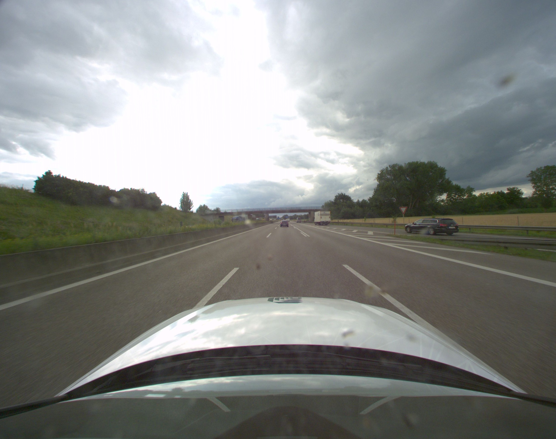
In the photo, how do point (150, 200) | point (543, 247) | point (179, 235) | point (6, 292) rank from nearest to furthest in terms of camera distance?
point (6, 292), point (543, 247), point (179, 235), point (150, 200)

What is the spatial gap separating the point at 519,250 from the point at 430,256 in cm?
383

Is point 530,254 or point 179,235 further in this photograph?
point 179,235

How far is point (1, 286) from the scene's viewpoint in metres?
4.27

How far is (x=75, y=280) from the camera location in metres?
5.66

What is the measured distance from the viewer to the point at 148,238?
30.0 ft

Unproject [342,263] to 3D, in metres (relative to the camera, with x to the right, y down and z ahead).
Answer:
(2.05, 1.53, 7.02)

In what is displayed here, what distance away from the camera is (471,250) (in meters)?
9.26

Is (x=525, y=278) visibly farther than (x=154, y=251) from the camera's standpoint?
No

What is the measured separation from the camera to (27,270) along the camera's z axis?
480 cm

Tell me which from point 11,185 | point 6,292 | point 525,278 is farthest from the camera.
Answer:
point 11,185

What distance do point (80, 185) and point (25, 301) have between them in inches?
2134

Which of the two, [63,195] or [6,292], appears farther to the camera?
[63,195]

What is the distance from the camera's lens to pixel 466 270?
5788mm

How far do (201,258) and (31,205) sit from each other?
4324cm

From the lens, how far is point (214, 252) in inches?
408

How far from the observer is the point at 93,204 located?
4579 centimetres

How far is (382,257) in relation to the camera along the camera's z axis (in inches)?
310

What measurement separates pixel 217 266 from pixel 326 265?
3615mm

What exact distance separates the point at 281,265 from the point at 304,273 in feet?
3.98

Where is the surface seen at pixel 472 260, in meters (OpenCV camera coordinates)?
(6.54, 1.42, 7.13)

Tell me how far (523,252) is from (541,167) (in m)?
117

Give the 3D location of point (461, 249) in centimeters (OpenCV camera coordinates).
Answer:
(818, 141, 949)
